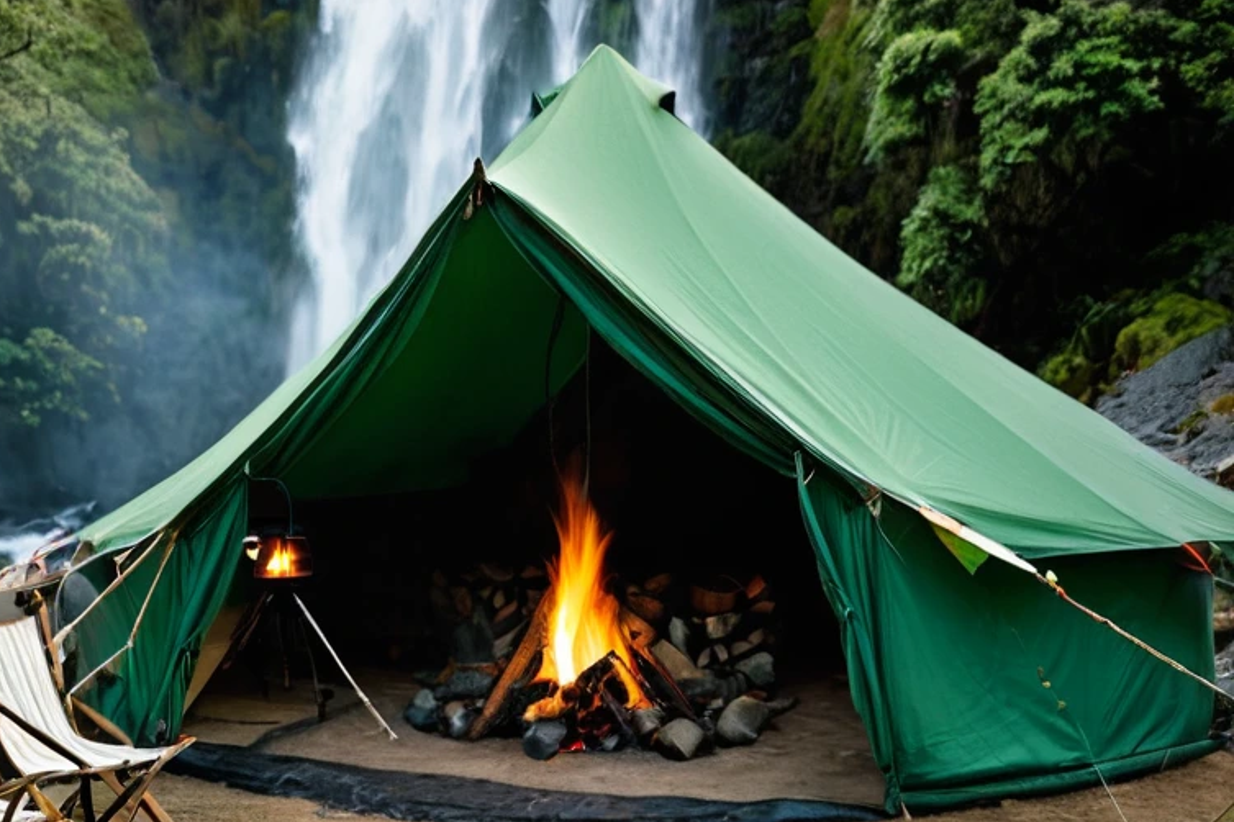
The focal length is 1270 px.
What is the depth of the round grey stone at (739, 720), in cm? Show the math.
Edge pixels: (715, 720), (770, 720)
Physical span ~ 26.8 cm
Span in pixels = 770 - 715 = 55 px
Distance = focal length * physical span / span in pixels = 1270 * 26.8 / 55 = 618.8 cm
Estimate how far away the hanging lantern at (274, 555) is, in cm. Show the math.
Edge pixels: (244, 550), (310, 550)
Physical span ~ 35.3 cm
Span in pixels = 310 - 244 = 66 px
Distance = focal length * physical span / span in pixels = 1270 * 35.3 / 66 = 679.3 cm
